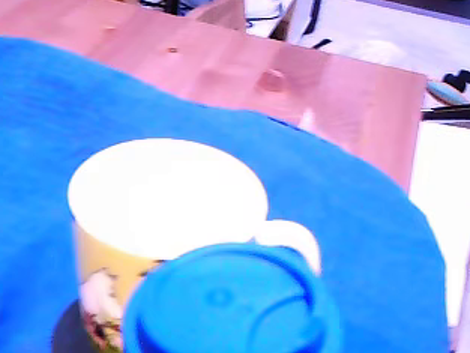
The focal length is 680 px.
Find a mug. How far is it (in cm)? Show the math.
Location: (150, 200)
Endpoints: (78, 273), (263, 187)
Span in the image = √((263 − 78)² + (273 − 187)²) = 204 px
Physical span ≈ 8.7 cm
Depth = focal length × physical span / span in the image = 680 × 8.7 / 204 = 29.0 cm
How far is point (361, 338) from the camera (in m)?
0.32
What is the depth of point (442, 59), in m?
2.43
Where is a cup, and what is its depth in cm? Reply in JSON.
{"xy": [233, 329], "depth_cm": 9.8}
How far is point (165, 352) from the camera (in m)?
0.09
